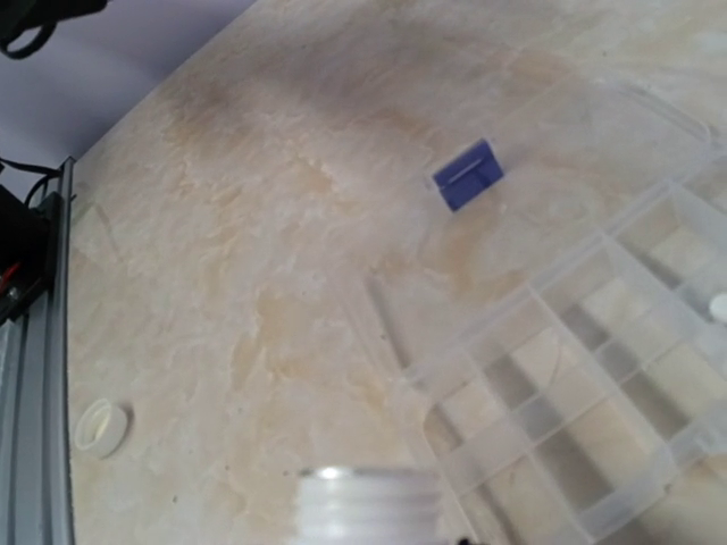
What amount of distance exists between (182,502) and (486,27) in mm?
278

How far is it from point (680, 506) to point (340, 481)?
0.088 metres

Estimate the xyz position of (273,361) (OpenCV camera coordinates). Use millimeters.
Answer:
(-33, 35, 225)

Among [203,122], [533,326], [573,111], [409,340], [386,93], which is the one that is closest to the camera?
[533,326]

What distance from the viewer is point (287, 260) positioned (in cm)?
26.3

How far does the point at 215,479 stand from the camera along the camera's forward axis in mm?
202

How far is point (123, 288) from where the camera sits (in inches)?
13.56

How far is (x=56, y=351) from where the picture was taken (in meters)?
0.345

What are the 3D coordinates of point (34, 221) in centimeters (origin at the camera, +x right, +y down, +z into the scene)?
(-29.3, -4.6, 48.3)

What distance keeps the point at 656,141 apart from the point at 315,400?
0.494 feet

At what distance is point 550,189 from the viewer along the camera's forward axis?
202 millimetres

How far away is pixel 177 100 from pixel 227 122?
0.156 metres

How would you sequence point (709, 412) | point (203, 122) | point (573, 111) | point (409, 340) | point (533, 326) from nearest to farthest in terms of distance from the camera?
point (709, 412) → point (533, 326) → point (409, 340) → point (573, 111) → point (203, 122)

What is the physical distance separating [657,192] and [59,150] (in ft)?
2.263

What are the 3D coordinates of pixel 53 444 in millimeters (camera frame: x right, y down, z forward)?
(-160, 91, 278)

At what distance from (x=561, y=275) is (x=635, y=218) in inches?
1.19

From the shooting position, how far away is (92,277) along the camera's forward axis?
386 mm

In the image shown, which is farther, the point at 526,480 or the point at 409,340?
the point at 409,340

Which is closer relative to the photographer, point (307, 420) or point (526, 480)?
point (526, 480)

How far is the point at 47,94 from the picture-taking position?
627 mm

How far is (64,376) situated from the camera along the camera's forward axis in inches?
12.55

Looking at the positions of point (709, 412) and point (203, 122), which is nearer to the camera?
point (709, 412)

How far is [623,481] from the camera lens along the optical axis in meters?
0.128
